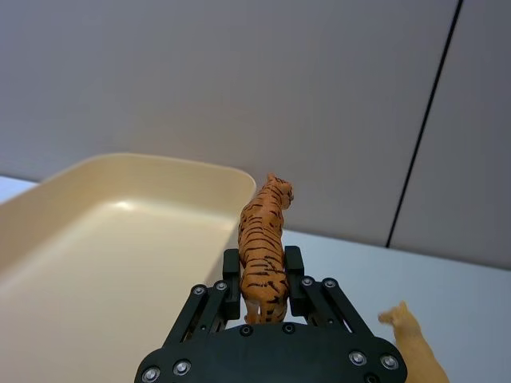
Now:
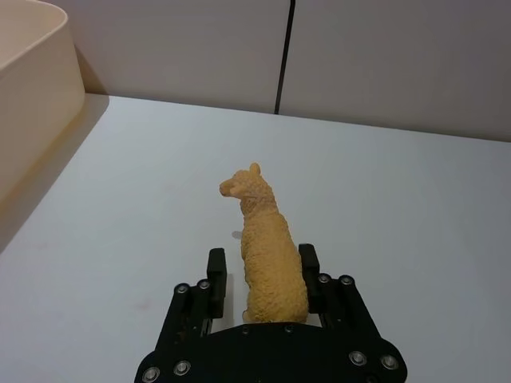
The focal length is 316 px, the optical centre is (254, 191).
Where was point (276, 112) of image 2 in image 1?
[387, 245]
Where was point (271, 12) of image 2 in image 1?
[391, 184]
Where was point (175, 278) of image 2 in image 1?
out of view
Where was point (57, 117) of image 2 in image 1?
hidden
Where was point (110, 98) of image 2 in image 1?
hidden
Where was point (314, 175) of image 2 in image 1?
[429, 310]
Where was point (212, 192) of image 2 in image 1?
hidden
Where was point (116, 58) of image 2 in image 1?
hidden
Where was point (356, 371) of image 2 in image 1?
on the gripper
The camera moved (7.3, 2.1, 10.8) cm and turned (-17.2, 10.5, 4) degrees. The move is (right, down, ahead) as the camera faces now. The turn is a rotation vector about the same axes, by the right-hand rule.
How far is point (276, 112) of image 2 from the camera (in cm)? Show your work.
In image 1: (387, 245)
Lens distortion: small
Without the rotation = (387, 245) rotated by (17.2, -10.5, -4) degrees = (323, 142)
Parallax in x = 323 - 276 = 47 px
Pixels from centre = 323 - 254 = 69 px
Depth = (focal length · move right - pixels from centre · move ahead) / parallax = (316 · 7.3 - 69 · 10.8) / 47 = (2306.8 - 745.2) / 47 = 1561.6 / 47 = 33.2 cm
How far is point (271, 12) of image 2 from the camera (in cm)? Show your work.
In image 1: (391, 184)
Lens distortion: small
Without the rotation = (391, 184) rotated by (17.2, -10.5, -4) degrees = (328, 81)
Parallax in y = 81 - 12 = 69 px
Pixels from centre = 81 - 191 = -110 px
Depth = (focal length · move down - pixels from centre · move ahead) / parallax = (316 · 2.1 - (-110) · 10.8) / 69 = (663.6 - (-1188)) / 69 = 1851.6 / 69 = 26.8 cm
